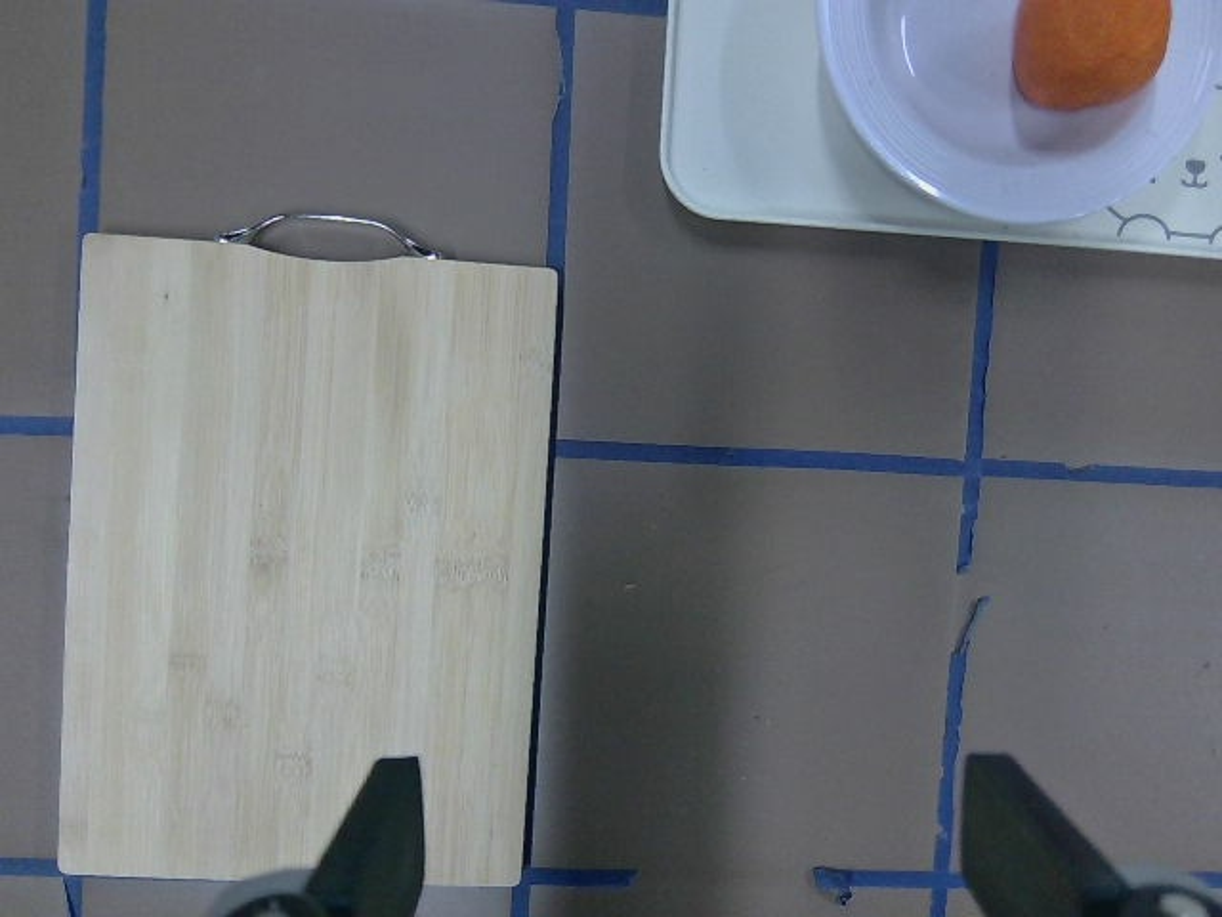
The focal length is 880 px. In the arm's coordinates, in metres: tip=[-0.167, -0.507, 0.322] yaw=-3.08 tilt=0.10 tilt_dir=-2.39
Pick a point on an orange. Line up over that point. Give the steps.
Orange: pixel (1083, 52)
Going straight down, the gripper lands at: (596, 539)
Gap right in the picture ≈ 0.236 m
Gap up in the picture ≈ 0.243 m
Picture right, in the arm's axes = (cos(yaw), sin(yaw)) = (cos(-3.08), sin(-3.08)) = (-0.998, -0.062)
Picture up, in the arm's axes = (-sin(yaw), cos(yaw)) = (0.062, -0.998)
Move = gap right × picture right + gap up × picture up = 0.236 × (-0.998, -0.062) + 0.243 × (0.062, -0.998) = (-0.220, -0.257) m
New position = tip + move = (-0.167, -0.507) + (-0.220, -0.257) = (-0.387, -0.764) m
Distance to move = √((-0.220)² + (-0.257)²) = 0.338 m
Lined up before the move (within 0.02 m)? 0.338 ≥ 0.02, so no
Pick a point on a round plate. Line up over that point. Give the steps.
Round plate: pixel (923, 67)
Going straight down, the gripper lands at: (596, 539)
Gap right in the picture ≈ 0.180 m
Gap up in the picture ≈ 0.256 m
Picture right, in the arm's axes = (cos(yaw), sin(yaw)) = (cos(-3.08), sin(-3.08)) = (-0.998, -0.062)
Picture up, in the arm's axes = (-sin(yaw), cos(yaw)) = (0.062, -0.998)
Move = gap right × picture right + gap up × picture up = 0.180 × (-0.998, -0.062) + 0.256 × (0.062, -0.998) = (-0.164, -0.267) m
New position = tip + move = (-0.167, -0.507) + (-0.164, -0.267) = (-0.331, -0.774) m
Distance to move = √((-0.164)² + (-0.267)²) = 0.313 m
Lined up before the move (within 0.02 m)? 0.313 ≥ 0.02, so no
